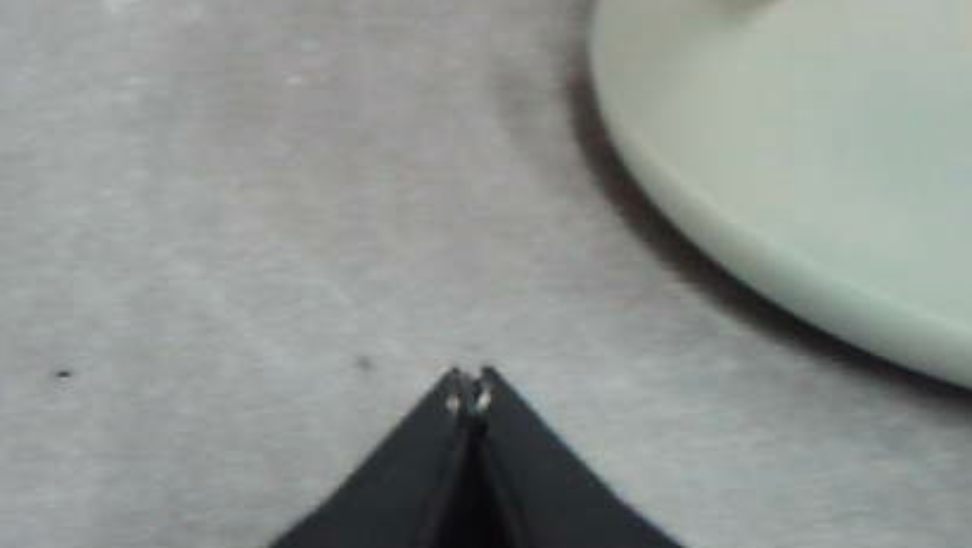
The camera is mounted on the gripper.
tool tip to the pot at <928, 115> along axis: 11.0 cm
the pot at <928, 115> L-R distance from jaws: right 9.4 cm
